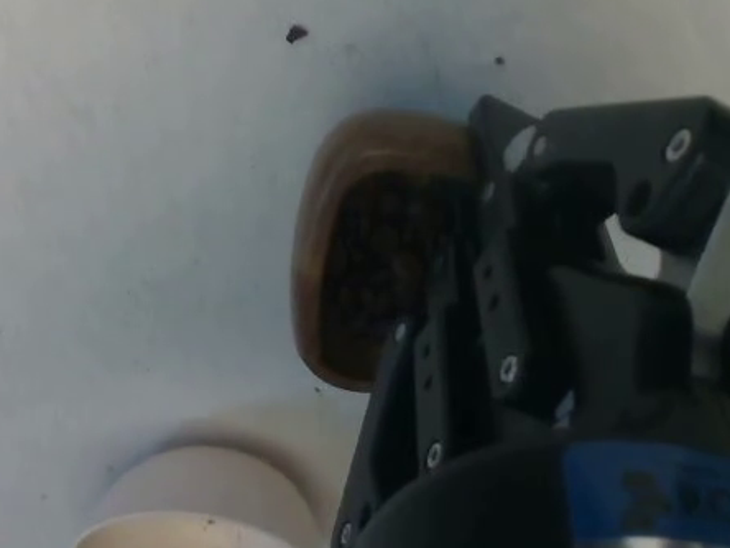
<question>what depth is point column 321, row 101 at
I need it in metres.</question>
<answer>0.333 m.</answer>
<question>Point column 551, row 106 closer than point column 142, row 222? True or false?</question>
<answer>True.</answer>
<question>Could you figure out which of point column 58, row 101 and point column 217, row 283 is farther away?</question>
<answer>Point column 217, row 283.</answer>
